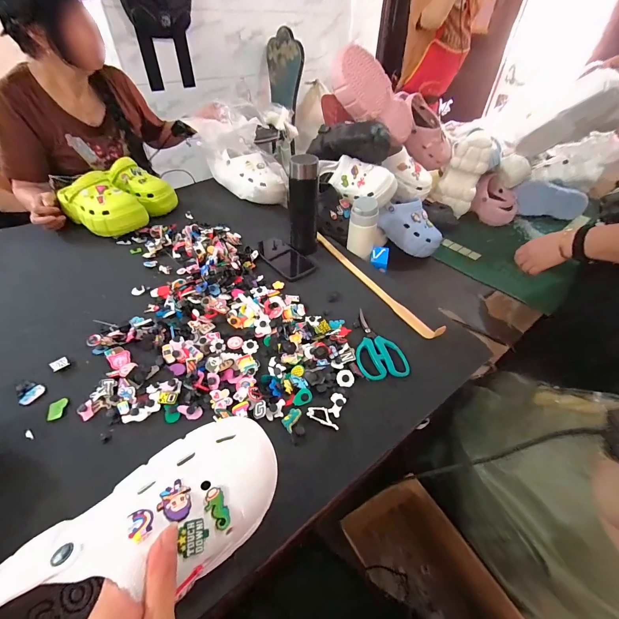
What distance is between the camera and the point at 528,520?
0.579 m

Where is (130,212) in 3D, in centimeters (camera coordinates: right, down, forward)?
(-42.4, -23.0, 73.5)

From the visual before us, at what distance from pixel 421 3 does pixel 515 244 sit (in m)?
1.175

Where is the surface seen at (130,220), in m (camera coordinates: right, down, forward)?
(-0.427, -0.211, 0.738)

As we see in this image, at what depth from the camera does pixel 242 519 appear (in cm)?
28.1

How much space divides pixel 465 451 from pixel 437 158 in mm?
856

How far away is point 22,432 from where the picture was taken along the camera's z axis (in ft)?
1.356

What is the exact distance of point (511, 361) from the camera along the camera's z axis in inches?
39.85

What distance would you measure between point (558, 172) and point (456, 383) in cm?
105.6

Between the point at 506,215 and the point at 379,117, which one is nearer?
the point at 379,117

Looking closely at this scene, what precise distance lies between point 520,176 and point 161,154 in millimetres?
2395

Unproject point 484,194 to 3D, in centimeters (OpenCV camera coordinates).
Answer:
(59.8, -39.5, 106.1)

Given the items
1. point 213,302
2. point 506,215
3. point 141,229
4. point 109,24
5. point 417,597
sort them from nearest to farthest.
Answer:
point 213,302
point 141,229
point 417,597
point 506,215
point 109,24

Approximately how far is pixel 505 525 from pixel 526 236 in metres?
0.859

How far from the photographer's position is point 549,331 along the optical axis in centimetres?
87.8

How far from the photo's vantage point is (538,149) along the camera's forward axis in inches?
41.53

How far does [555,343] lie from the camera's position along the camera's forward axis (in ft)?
2.878

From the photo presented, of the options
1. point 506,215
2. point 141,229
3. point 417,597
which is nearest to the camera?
point 141,229

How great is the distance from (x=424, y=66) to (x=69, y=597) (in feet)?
6.383

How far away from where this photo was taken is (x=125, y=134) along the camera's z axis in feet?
3.378

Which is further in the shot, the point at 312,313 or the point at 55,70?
the point at 55,70

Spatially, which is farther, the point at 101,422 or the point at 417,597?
the point at 417,597

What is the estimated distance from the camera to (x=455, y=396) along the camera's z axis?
2.606 feet
